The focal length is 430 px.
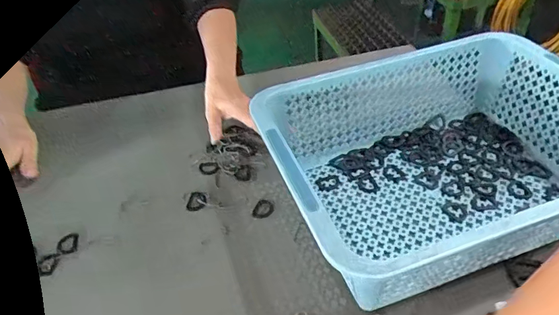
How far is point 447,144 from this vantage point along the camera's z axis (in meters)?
0.61

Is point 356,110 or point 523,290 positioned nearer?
point 523,290

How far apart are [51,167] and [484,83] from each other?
639 mm

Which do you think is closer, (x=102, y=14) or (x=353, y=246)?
(x=353, y=246)

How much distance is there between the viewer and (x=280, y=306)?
0.45m

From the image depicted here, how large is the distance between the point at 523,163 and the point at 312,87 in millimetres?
297

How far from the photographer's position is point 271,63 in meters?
1.81

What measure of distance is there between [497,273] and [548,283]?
0.672 ft

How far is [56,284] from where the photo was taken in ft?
1.60

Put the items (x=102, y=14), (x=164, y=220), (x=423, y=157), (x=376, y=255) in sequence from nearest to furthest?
(x=376, y=255) < (x=164, y=220) < (x=423, y=157) < (x=102, y=14)

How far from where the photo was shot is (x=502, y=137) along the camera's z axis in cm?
61.8

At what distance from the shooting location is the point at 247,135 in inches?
25.85

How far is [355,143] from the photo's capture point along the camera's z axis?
620 millimetres

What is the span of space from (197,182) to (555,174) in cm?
46.5

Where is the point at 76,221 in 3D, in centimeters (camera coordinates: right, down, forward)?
(-25.8, 8.1, 55.2)

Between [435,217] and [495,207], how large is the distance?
7.6 centimetres

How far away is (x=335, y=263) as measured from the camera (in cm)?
35.1

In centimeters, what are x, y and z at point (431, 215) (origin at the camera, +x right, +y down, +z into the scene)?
(18.4, 7.0, 52.3)

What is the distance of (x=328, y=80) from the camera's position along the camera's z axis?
0.56 metres

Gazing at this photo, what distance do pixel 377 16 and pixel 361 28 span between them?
0.11 meters

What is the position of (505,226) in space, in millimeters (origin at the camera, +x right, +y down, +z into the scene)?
(190, 58, 364)

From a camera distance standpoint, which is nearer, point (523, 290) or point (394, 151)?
point (523, 290)

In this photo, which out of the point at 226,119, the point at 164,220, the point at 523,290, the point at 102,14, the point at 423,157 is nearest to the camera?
the point at 523,290
